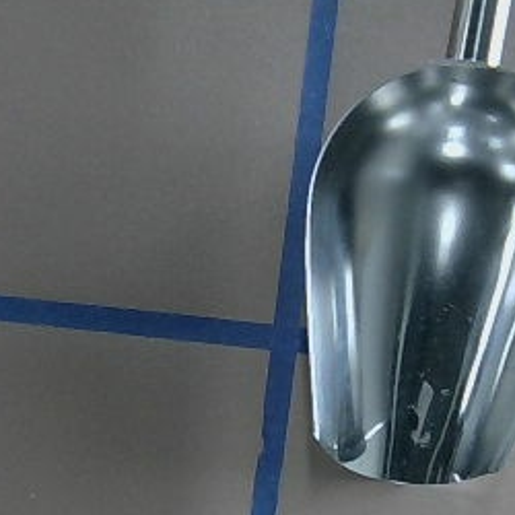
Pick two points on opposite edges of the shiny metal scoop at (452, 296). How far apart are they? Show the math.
Physical span: about 16.1 cm
Opposite edges: (452, 19), (452, 483)
Span in pixels = 483 - 19 = 464 px
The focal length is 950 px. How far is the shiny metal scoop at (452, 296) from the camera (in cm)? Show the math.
Distance from the camera = focal length * physical span / span in pixels = 950 * 16.1 / 464 = 33.0 cm
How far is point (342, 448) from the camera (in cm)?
34.7
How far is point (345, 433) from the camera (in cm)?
34.6
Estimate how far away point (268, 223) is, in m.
0.368
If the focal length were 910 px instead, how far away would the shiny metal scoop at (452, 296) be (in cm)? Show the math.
Distance from the camera = focal length * physical span / span in pixels = 910 * 16.1 / 464 = 31.6 cm
